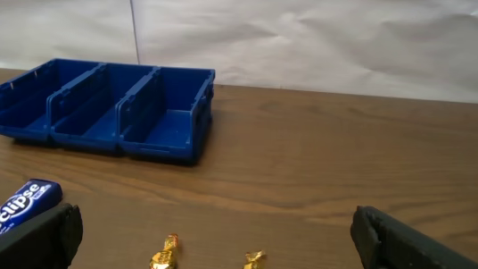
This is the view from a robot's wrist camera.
(1) Exchanging the blue pack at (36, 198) with the gold-wrapped candy at (162, 262), does the gold-wrapped candy at (162, 262) travel toward the image's left or right side?
(A) left (B) right
Solution: A
(2) If the gold-wrapped candy at (162, 262) and the blue pack exchange spots in this image, where does the gold-wrapped candy at (162, 262) sit relative to the blue pack, left or right?
(A) left (B) right
Solution: A
